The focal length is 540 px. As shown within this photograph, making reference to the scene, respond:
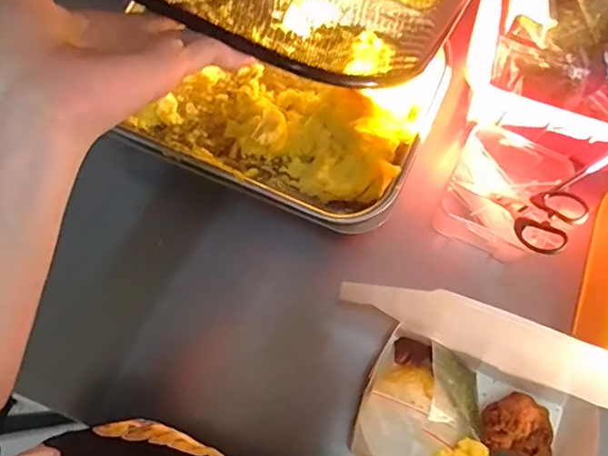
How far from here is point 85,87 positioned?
0.722 feet

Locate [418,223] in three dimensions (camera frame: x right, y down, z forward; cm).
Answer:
(11.2, -0.4, 51.5)

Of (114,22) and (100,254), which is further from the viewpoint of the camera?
(100,254)

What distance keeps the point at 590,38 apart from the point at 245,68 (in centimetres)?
35.1

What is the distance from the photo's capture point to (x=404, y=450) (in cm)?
42.1

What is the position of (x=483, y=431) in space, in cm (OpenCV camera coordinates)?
(15.2, 17.2, 43.5)

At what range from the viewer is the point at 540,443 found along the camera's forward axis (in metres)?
0.435

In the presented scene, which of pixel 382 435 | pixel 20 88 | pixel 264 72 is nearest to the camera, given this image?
pixel 20 88

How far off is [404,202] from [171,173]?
22.6 cm

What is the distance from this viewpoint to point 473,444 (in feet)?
1.377

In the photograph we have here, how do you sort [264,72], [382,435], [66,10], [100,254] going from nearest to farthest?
[66,10] → [382,435] → [100,254] → [264,72]

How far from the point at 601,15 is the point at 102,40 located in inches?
19.58

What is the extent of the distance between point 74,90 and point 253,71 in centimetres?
34.8

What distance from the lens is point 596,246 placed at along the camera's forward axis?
50.5 cm

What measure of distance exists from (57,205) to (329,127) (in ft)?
1.036

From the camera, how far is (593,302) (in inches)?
18.97

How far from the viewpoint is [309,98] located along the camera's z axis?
52.7cm

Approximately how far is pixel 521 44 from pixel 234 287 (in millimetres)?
384

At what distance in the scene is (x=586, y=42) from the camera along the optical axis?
54.1 centimetres

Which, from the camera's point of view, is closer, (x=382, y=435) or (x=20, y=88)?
(x=20, y=88)

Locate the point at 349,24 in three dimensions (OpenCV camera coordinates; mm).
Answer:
(44, -195, 522)

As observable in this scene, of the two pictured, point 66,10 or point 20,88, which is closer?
point 20,88

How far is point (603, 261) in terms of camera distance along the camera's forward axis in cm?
48.5
